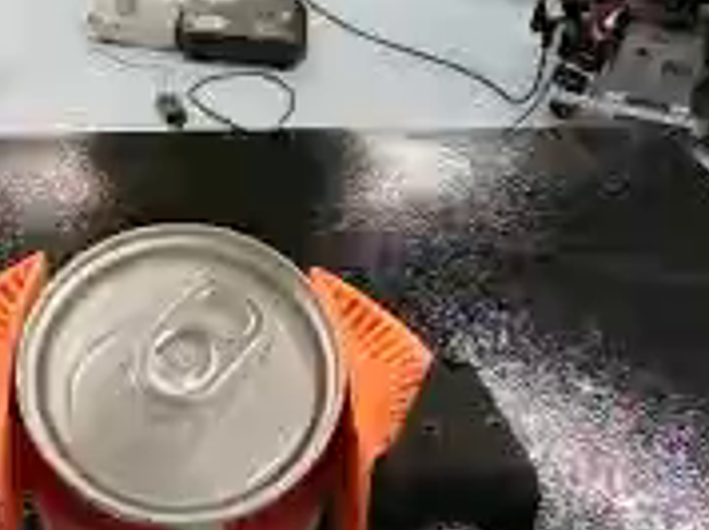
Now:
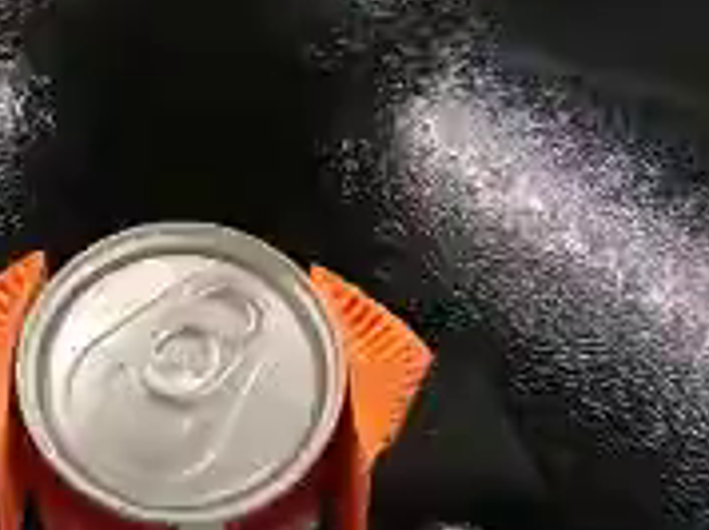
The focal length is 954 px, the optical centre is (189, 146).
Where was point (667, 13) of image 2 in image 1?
[634, 211]
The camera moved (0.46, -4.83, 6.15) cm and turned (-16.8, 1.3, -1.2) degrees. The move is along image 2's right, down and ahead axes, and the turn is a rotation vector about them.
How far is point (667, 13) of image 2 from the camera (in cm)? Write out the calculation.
In image 1: (634, 211)
Lens distortion: small
Without the rotation = (634, 211) rotated by (16.8, -1.3, 1.2) degrees = (619, -62)
Disparity in y = -62 − 13 = -75 px
Pixels from centre = -62 − 146 = -208 px
Depth = (focal length × move down − pixels from centre × move ahead) ÷ disparity = (954 × (-4.83) − (-208) × 6.15) ÷ (-75) = (-4607.82 − (-1279.2)) ÷ (-75) = -3328.62 ÷ (-75) = 44.4 cm
